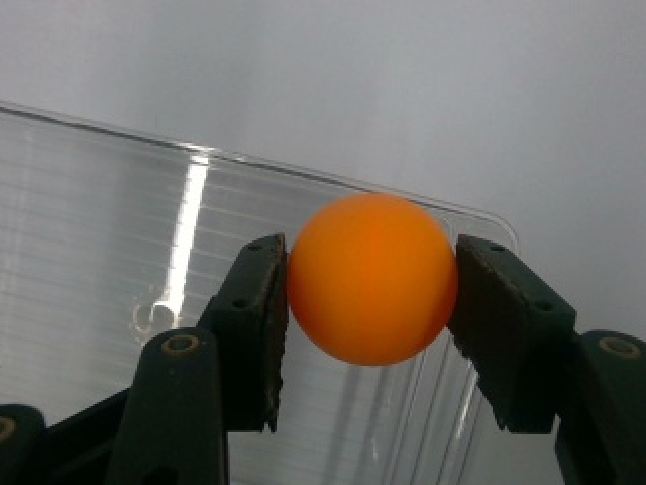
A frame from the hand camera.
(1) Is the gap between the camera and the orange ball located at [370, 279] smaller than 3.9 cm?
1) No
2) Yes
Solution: 1)
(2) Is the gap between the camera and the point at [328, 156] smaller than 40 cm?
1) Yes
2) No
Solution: 1)
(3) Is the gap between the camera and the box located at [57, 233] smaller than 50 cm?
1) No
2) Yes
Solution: 2)
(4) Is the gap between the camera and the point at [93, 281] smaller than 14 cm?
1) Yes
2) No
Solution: 2)
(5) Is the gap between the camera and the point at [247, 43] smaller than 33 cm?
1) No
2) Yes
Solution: 2)
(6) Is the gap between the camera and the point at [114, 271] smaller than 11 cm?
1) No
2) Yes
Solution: 1)
